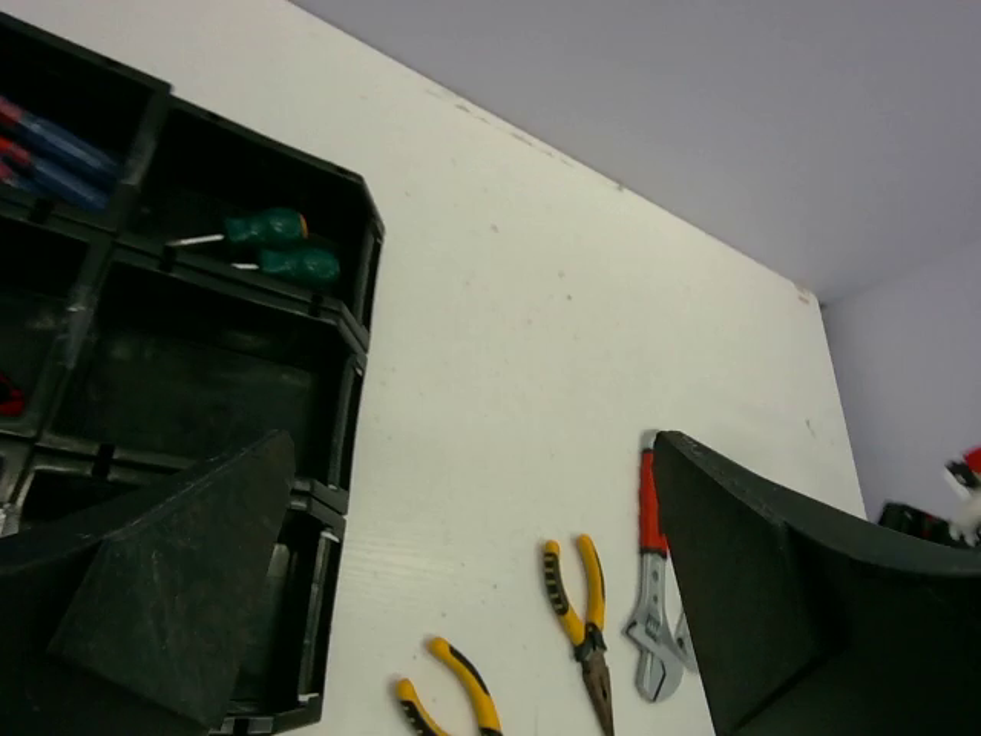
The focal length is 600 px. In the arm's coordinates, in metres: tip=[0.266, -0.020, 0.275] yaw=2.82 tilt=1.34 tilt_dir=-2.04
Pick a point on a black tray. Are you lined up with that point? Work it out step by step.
Black tray: at (246, 289)
Going straight down, the gripper lands at: (234, 558)
Error right in the image ≈ -0.032 m
Error up in the image ≈ 0.147 m
Image right, in the arm's axes = (cos(yaw), sin(yaw)) = (cos(2.82), sin(2.82)) = (-0.949, 0.316)
Image up, in the arm's axes = (-sin(yaw), cos(yaw)) = (-0.316, -0.949)
Move = error right × image right + error up × image up = -0.032 × (-0.949, 0.316) + 0.147 × (-0.316, -0.949) = (-0.016, -0.150) m
Target = tip + move = (0.266, -0.020) + (-0.016, -0.150) = (0.250, -0.170) m
Distance to move = √((-0.016)² + (-0.150)²) = 0.151 m
Lined up (within 0.02 m)? 0.151 ≥ 0.02, so no
